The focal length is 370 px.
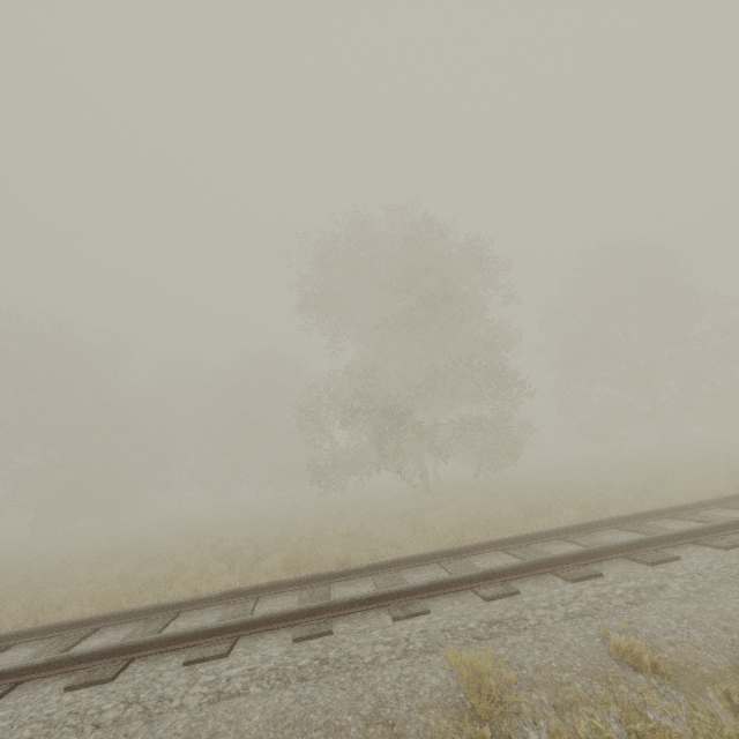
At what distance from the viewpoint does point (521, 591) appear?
16.1ft

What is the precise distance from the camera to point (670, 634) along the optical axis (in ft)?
12.2

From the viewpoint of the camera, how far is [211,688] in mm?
3822

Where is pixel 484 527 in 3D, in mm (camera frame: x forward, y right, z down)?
(10062, 3129, 4292)

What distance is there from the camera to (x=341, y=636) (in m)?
4.37

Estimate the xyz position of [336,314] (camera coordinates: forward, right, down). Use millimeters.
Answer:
(23125, -2060, -3433)

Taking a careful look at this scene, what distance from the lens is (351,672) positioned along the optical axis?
12.7 ft

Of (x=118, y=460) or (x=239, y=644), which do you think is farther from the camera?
(x=118, y=460)

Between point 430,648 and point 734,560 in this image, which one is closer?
point 430,648

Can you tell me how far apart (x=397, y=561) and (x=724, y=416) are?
33643mm

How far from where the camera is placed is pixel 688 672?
10.9ft

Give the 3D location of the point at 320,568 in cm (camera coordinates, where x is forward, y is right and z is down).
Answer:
(880, -117, 474)

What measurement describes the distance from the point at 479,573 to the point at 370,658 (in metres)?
1.99

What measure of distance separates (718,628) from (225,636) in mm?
5484

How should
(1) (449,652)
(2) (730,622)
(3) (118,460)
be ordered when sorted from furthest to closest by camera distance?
(3) (118,460) → (2) (730,622) → (1) (449,652)

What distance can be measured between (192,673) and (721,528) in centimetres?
778

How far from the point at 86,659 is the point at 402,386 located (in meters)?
18.8

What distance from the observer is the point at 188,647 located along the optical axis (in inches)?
180

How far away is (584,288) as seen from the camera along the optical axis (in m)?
31.4

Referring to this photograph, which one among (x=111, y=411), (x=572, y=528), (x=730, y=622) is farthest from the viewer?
(x=111, y=411)

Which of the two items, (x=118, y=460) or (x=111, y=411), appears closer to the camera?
(x=111, y=411)

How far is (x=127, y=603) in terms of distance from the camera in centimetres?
856
